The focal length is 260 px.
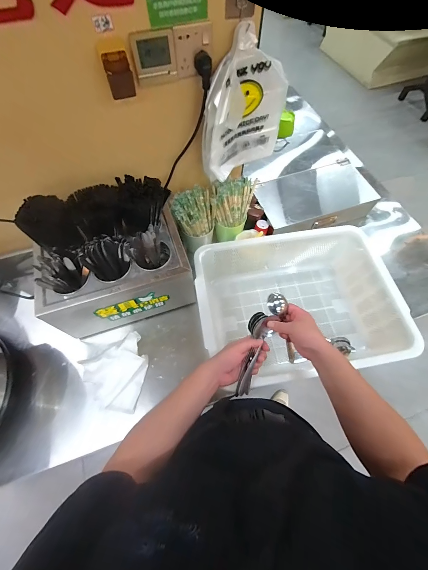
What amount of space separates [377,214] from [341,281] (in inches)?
15.19

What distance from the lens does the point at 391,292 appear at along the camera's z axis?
0.744 metres

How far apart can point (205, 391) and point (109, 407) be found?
0.383m

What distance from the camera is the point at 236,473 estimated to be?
30.4cm

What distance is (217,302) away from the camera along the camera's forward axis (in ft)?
2.806

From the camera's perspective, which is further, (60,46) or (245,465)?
(60,46)

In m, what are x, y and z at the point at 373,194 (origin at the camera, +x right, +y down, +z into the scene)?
(0.612, -0.348, 0.981)

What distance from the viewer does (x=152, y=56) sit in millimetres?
534

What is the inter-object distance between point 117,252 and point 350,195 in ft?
2.965

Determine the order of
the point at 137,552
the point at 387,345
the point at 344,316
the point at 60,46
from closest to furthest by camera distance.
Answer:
1. the point at 137,552
2. the point at 60,46
3. the point at 387,345
4. the point at 344,316

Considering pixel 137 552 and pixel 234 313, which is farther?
pixel 234 313

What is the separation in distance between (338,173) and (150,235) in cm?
84.6

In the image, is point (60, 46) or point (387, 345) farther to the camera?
point (387, 345)

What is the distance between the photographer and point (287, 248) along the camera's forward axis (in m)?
0.877

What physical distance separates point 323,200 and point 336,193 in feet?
0.192

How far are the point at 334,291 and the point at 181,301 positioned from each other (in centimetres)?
53.6

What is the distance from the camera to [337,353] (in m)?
0.485

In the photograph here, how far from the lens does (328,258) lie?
909 millimetres

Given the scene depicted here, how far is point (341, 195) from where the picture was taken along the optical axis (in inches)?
40.59

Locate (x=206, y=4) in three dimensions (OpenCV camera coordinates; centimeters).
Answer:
(-1.5, -55.7, 50.7)

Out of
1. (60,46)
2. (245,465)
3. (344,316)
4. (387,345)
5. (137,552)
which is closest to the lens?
(137,552)

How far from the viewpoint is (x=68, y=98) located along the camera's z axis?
591 mm

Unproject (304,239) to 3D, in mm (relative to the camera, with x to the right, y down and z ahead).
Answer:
(307, -154, 868)
